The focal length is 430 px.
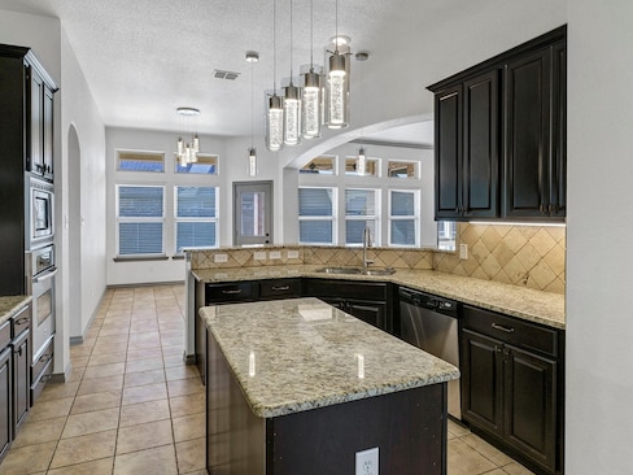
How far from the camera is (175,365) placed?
425cm

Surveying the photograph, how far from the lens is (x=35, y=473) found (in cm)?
251

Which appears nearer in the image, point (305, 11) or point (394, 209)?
point (305, 11)

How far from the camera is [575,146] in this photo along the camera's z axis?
2.03 m

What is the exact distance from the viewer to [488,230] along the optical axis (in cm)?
341

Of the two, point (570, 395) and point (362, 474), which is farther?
point (570, 395)

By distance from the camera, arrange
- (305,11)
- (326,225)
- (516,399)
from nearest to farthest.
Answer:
(516,399), (305,11), (326,225)

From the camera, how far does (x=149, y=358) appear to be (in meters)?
4.43

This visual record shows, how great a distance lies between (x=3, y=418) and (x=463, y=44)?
158 inches

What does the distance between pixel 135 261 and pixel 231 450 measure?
7361mm

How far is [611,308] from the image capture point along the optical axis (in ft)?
6.21

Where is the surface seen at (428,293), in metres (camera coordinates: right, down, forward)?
(0.83, 0.41, 3.17)

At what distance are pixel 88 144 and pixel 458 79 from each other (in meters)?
4.78

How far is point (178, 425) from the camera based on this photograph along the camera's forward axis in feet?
10.1

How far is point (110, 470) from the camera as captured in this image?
254 centimetres

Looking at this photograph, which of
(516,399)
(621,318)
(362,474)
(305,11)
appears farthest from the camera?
(305,11)

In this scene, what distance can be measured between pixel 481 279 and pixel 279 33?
2725 millimetres

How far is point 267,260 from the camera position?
14.7 ft

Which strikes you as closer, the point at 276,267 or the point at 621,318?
the point at 621,318

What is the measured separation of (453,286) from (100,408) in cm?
282

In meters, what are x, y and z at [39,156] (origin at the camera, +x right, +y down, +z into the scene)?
(-2.03, -0.60, 3.15)

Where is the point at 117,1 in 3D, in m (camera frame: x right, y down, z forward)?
(-1.51, -1.79, 3.21)

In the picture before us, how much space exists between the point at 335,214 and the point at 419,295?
19.1 ft
